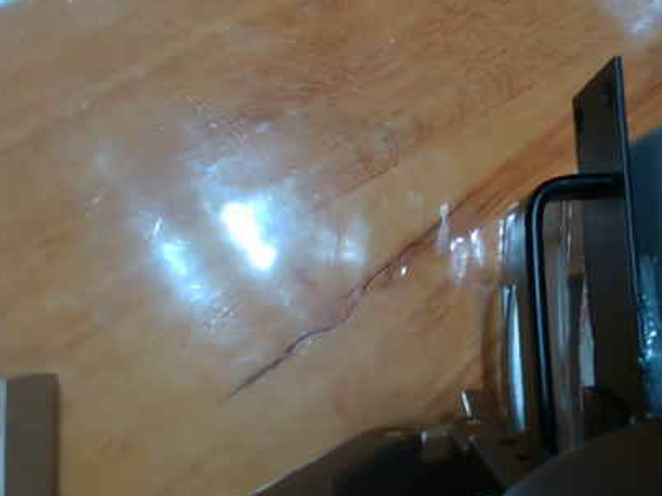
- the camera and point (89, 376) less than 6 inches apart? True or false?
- false
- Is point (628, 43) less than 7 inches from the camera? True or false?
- false
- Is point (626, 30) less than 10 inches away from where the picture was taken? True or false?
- false
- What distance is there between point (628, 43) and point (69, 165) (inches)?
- around 11.8 inches
